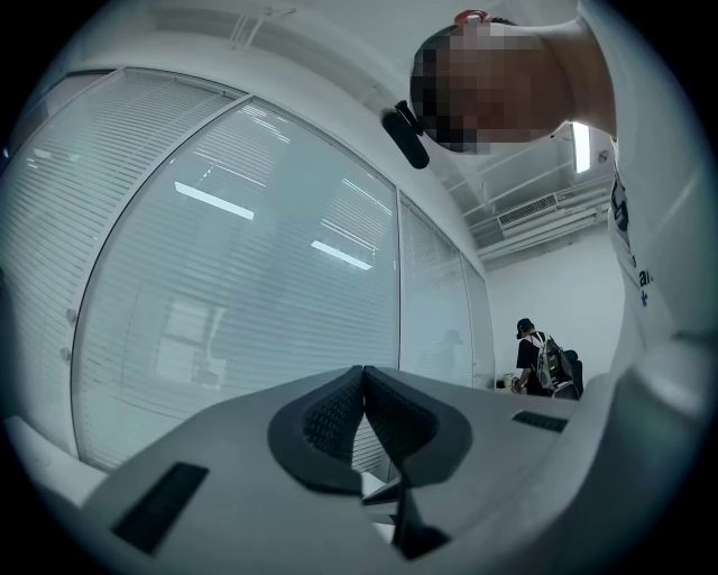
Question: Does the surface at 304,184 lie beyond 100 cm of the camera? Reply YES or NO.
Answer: NO

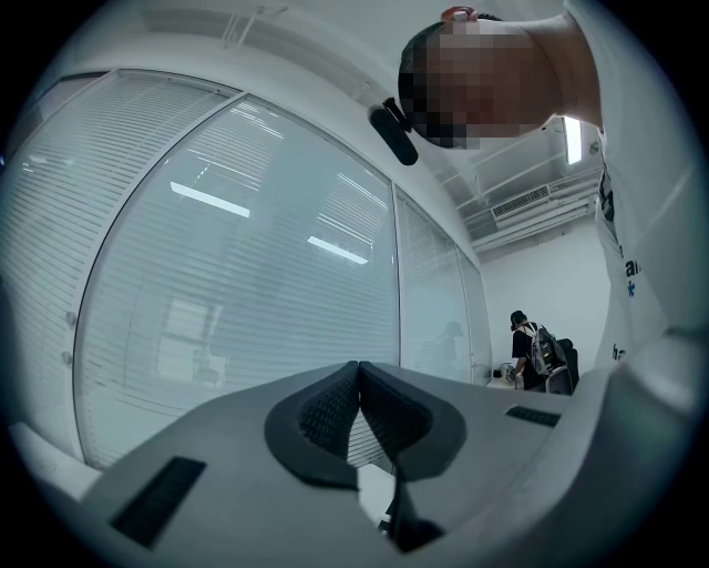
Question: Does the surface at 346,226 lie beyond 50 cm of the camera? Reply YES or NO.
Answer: YES

